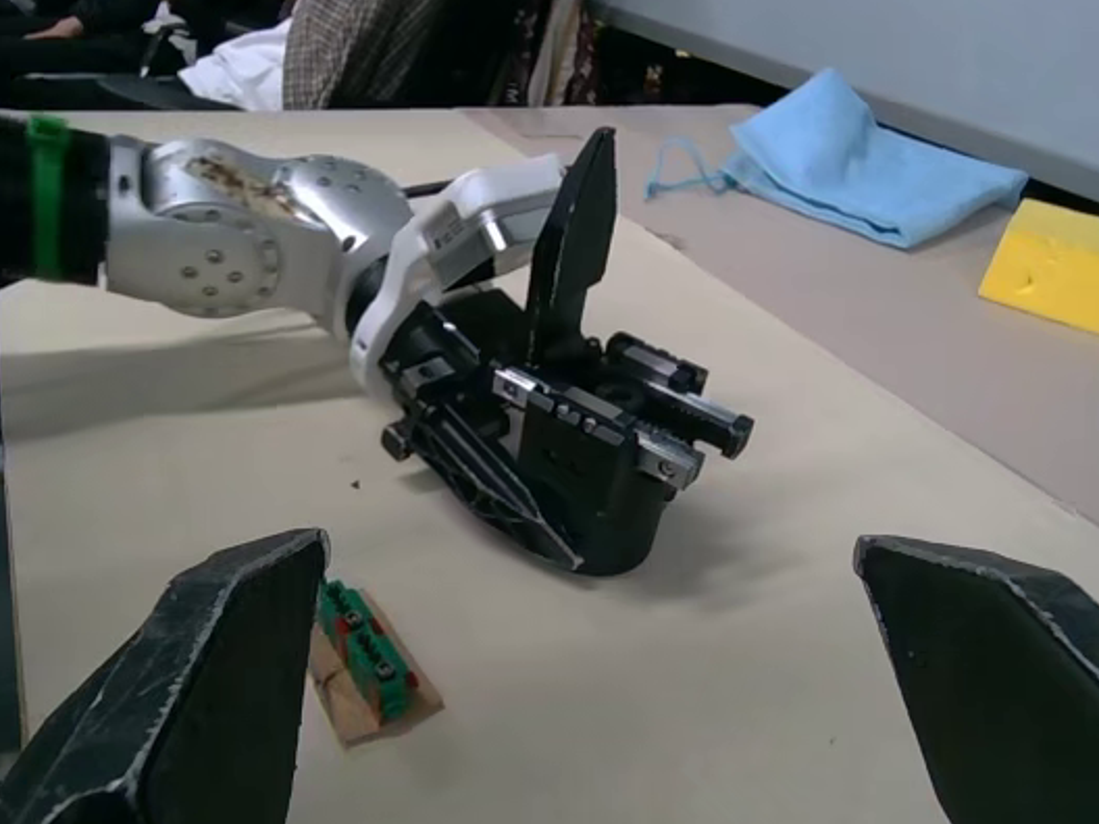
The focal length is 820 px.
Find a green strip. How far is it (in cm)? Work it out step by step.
Pixel: (46, 134)
Edges: (48, 117), (48, 277)
Size in pixels = 277 - 117 = 160 px
True size ≈ 5.4 cm
Depth = focal length × true size / size in pixels = 820 × 5.4 / 160 = 27.7 cm
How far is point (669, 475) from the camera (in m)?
0.237
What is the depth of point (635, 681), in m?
0.239
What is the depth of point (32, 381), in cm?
32.6
